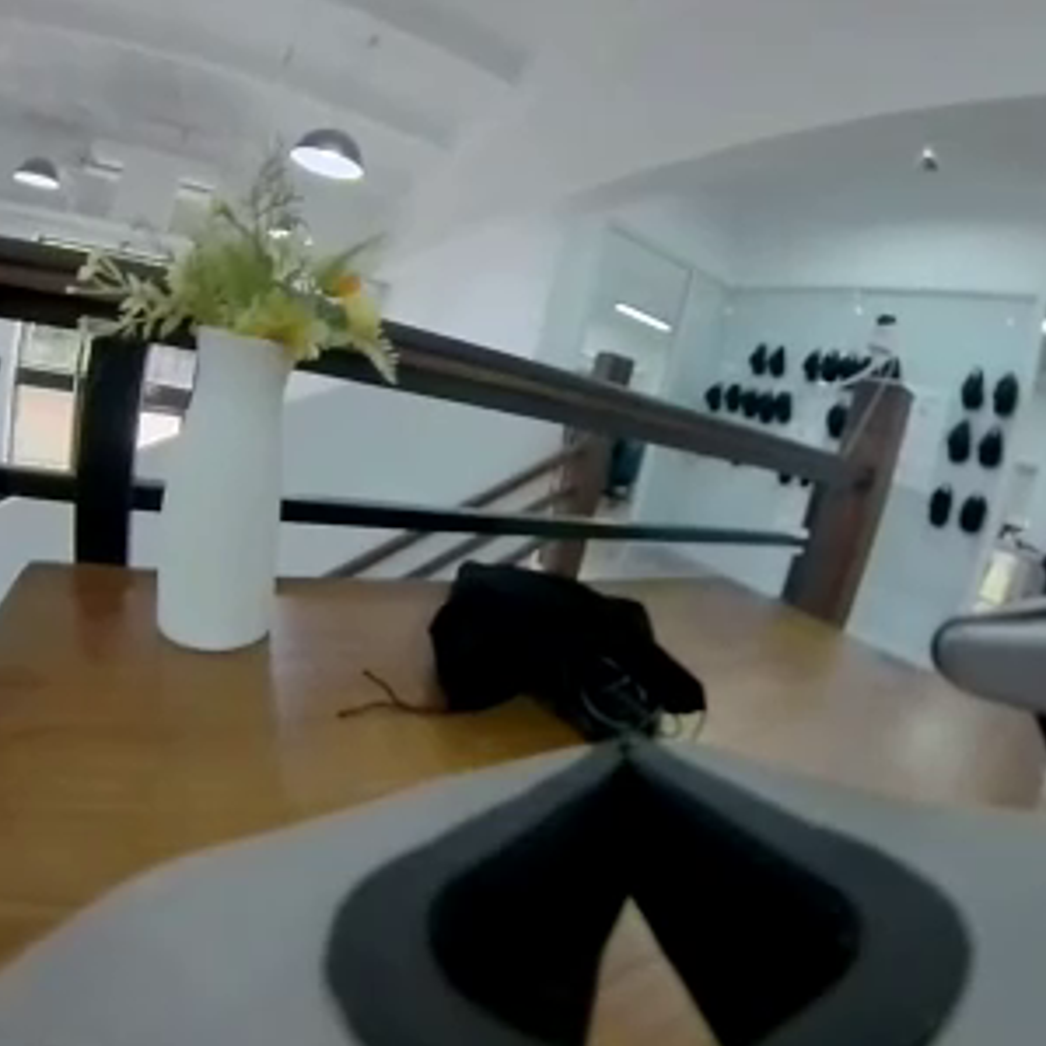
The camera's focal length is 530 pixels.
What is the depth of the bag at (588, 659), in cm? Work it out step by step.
Real span ≈ 24.1 cm
Endpoints: (430, 627), (701, 682)
Apparent span = √((701 − 430)² + (682 − 627)²) = 277 px
Depth = focal length × real span / apparent span = 530 × 24.1 / 277 = 46.1 cm
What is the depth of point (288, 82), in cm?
338.4
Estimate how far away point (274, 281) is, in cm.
36.7
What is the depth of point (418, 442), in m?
2.153
